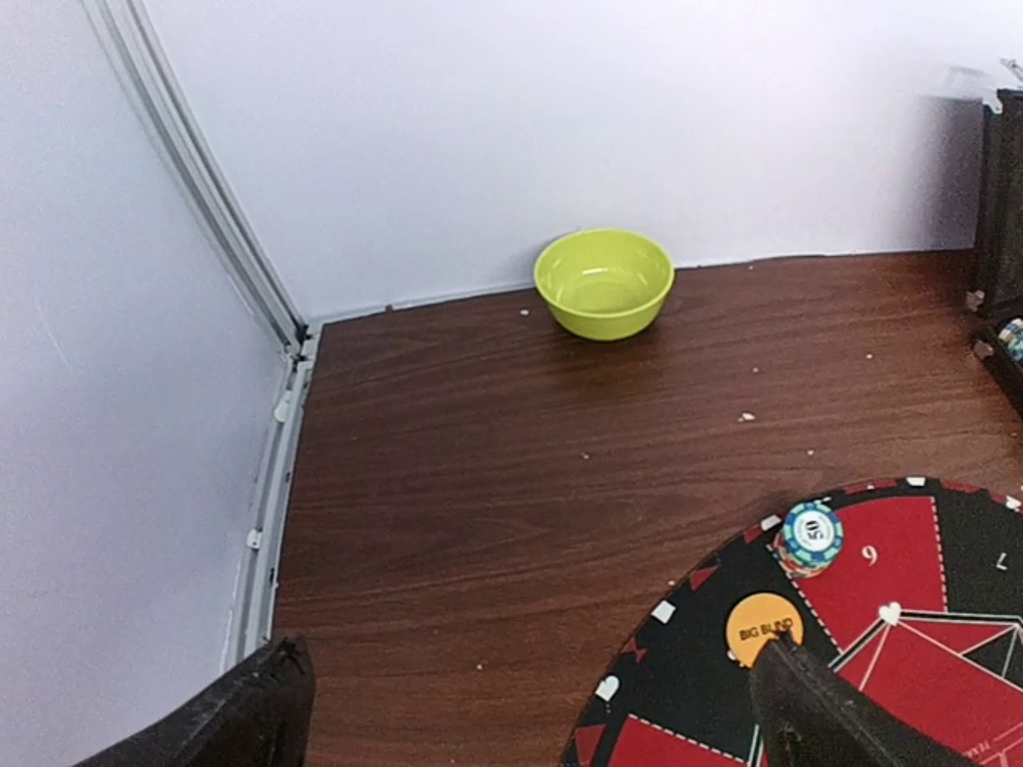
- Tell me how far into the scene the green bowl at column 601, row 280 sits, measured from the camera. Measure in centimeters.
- about 46.3 centimeters
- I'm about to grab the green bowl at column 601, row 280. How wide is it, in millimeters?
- about 110 millimeters
